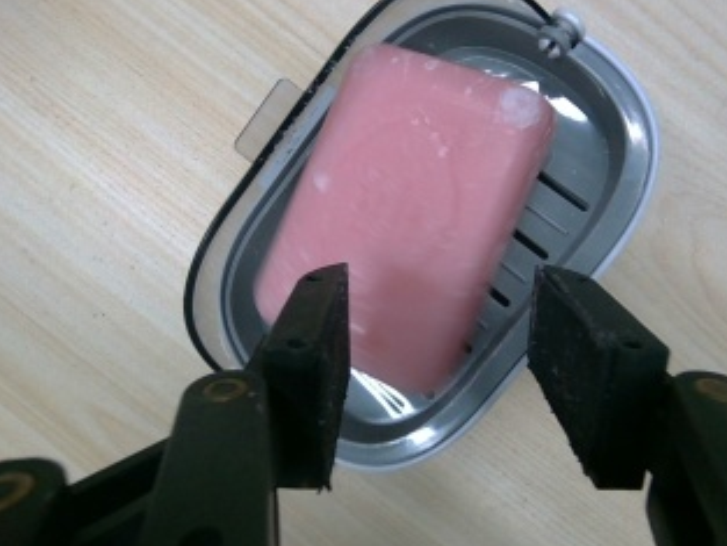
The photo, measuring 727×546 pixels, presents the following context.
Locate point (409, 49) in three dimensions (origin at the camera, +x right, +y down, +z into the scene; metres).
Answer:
(0.012, -0.058, 0.130)

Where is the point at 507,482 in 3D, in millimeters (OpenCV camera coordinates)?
(54, 78, 183)

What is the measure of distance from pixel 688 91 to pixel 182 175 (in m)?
0.178

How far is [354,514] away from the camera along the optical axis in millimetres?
192

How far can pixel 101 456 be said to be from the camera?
20.3 cm

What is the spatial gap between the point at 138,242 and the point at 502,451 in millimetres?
155

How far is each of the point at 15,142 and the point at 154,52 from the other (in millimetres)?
63

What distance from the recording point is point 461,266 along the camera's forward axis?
0.426 ft

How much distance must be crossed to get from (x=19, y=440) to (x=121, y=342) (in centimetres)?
6.0

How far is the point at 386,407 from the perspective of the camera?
14.4 cm

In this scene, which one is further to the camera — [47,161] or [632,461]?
[47,161]

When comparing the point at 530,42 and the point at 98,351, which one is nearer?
the point at 530,42

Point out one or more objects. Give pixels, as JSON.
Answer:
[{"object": "steel dish", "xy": [614, 170]}]

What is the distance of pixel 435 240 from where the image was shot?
13.1 centimetres

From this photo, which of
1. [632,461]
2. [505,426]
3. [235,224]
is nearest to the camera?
[632,461]

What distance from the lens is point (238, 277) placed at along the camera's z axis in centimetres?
15.0

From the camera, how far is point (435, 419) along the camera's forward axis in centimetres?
14.0

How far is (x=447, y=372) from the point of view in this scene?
0.139 metres
